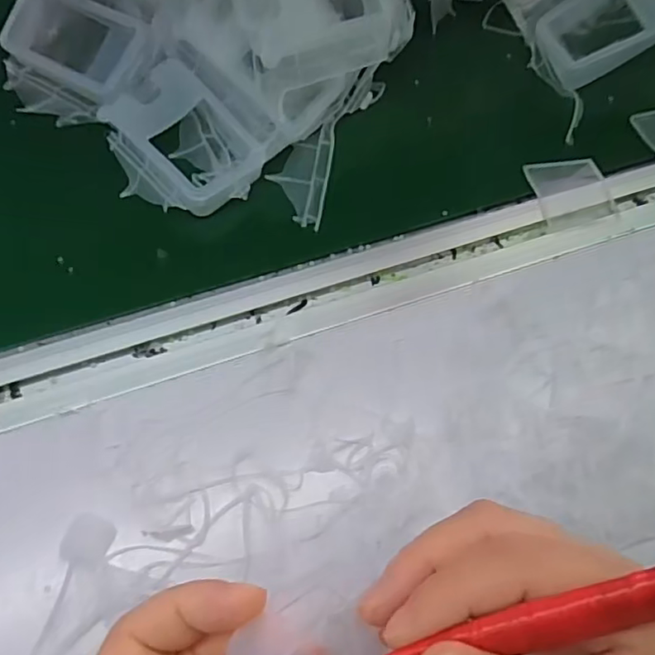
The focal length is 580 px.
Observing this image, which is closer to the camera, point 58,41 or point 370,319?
point 370,319

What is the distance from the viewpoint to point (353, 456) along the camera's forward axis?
27.6 centimetres

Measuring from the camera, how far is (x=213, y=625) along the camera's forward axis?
0.532 feet

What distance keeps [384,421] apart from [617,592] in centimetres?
15.5

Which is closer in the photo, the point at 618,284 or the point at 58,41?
the point at 618,284

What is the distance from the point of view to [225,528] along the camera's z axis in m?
0.261

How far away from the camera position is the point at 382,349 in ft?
0.981

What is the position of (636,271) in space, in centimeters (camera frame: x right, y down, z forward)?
(17.3, -3.1, 32.8)

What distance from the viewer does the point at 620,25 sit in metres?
0.391

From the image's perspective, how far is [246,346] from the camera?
300mm

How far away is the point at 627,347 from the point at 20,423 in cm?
30.6

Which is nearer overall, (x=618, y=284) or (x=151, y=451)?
(x=151, y=451)

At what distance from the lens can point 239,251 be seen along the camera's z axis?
1.098 feet

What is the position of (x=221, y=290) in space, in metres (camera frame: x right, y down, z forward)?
(-0.059, -0.020, 0.323)

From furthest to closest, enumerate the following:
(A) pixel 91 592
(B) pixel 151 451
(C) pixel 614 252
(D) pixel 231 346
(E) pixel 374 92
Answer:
(E) pixel 374 92
(C) pixel 614 252
(D) pixel 231 346
(B) pixel 151 451
(A) pixel 91 592

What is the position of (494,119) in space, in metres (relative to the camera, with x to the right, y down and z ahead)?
(0.125, -0.156, 0.438)

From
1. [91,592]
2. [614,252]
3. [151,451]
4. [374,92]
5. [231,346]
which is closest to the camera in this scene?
[91,592]

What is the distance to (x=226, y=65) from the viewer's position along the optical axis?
352mm

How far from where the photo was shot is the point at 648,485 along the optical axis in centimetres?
26.6

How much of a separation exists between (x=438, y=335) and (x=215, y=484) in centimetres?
13.2

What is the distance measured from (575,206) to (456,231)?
7.3 cm

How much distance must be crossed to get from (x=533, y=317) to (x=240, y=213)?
17.7 centimetres

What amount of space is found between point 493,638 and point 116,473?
0.187 meters
